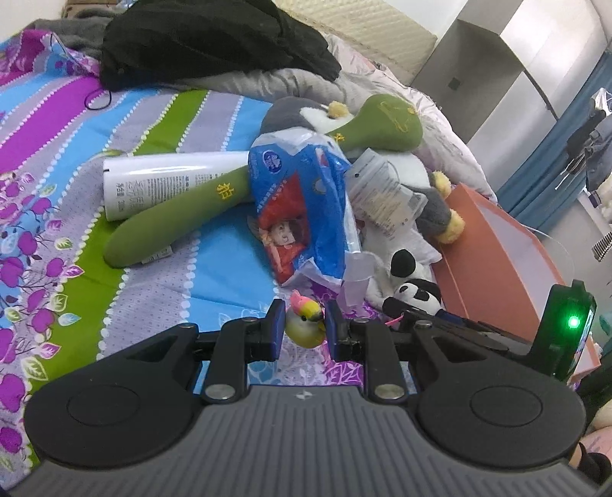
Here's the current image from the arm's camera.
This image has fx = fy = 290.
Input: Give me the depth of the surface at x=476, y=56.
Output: 1559 mm.
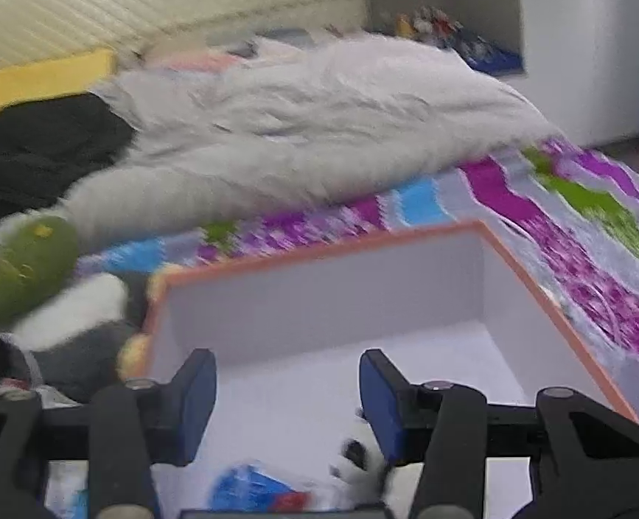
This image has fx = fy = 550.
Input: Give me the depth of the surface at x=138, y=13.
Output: 1731 mm.
